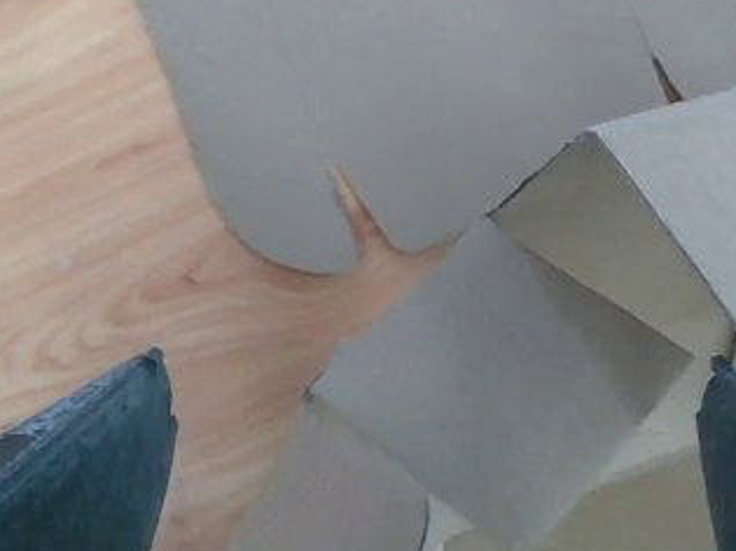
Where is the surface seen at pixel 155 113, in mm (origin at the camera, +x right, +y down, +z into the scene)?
(-101, -78, 494)

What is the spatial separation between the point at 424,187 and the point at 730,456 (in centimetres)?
37.8

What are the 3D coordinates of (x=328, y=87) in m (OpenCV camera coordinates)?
(-0.019, -0.094, 0.504)

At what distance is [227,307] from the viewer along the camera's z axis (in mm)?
478

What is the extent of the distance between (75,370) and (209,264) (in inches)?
2.98

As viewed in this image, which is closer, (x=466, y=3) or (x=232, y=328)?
(x=232, y=328)

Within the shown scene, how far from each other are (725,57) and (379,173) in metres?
0.203

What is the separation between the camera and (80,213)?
18.92 inches

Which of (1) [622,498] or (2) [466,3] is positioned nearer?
(1) [622,498]

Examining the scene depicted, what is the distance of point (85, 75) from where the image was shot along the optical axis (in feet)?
1.623

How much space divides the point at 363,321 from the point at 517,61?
15.8cm

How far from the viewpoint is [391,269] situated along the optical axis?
489 mm

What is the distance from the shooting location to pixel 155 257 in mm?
480

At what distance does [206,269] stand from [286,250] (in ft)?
0.124

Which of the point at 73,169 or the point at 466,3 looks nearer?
the point at 73,169

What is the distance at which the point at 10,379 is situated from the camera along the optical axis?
1.515 ft

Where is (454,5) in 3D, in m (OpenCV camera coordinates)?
(0.046, -0.141, 0.521)

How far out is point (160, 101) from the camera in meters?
0.496

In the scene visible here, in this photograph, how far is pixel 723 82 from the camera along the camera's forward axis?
0.528 meters

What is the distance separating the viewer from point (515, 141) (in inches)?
19.99

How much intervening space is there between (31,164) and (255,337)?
0.434 feet
